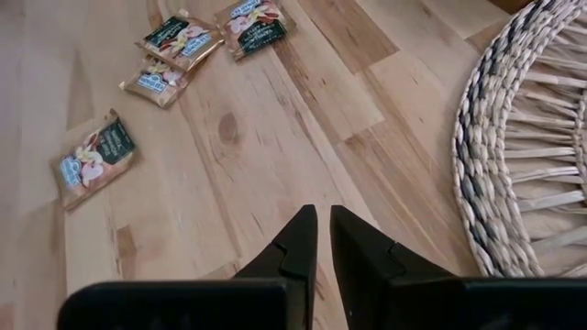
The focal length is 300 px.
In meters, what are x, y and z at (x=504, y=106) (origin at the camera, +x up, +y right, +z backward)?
(0.038, 0.136, -0.196)

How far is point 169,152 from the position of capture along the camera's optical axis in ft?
0.811

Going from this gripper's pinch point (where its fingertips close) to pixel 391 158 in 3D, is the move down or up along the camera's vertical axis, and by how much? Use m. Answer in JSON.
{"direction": "up", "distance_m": 0.023}

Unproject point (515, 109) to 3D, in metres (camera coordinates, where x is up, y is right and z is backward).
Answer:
(0.036, 0.143, -0.194)

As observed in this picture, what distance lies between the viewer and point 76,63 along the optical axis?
1.066ft

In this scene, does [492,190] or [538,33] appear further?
[538,33]

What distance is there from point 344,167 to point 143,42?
0.793 ft

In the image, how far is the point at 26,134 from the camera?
0.966 ft

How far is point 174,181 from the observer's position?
9.23 inches

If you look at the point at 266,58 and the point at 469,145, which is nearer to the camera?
the point at 469,145

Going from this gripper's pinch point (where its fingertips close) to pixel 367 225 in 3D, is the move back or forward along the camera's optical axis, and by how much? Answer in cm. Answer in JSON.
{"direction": "back", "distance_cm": 2.3}

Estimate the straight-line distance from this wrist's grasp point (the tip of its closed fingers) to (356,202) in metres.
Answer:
0.092

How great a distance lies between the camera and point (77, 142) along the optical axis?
27.4 cm

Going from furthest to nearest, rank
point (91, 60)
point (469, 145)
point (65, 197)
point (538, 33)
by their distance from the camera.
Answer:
point (91, 60) → point (65, 197) → point (538, 33) → point (469, 145)

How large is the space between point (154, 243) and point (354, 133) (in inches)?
6.54

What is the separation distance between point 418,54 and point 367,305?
21.9cm

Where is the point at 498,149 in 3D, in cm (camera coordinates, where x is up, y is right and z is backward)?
(0.9, 12.5, -18.6)

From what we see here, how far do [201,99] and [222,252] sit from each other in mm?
137

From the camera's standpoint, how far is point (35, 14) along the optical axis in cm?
38.6

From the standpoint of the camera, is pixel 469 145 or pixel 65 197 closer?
pixel 469 145

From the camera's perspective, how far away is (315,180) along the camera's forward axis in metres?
0.210

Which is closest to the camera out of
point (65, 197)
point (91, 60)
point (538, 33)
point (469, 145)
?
point (469, 145)

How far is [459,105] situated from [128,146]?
0.263m

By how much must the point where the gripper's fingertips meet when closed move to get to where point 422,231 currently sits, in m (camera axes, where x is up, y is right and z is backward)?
(-0.022, 0.064, -0.072)

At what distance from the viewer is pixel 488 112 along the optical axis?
0.197 metres

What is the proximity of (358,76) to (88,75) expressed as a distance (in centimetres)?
28.0

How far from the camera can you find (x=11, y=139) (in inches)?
11.65
